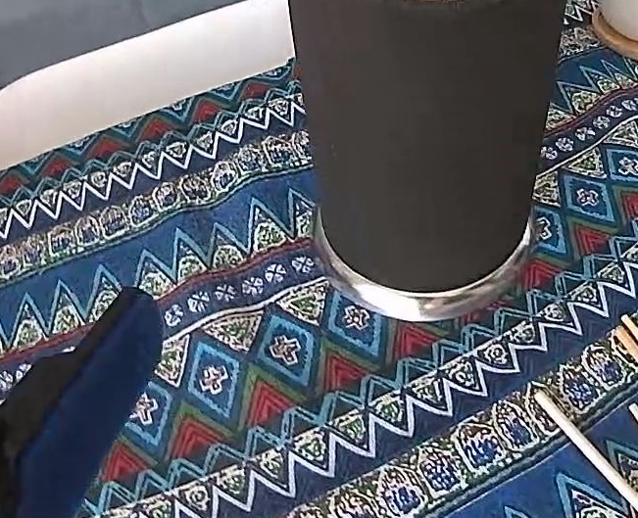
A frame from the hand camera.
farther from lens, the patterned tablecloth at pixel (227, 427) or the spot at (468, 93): the patterned tablecloth at pixel (227, 427)
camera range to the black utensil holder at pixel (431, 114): 197 mm
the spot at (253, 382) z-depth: 272 mm
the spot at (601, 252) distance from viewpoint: 292 mm
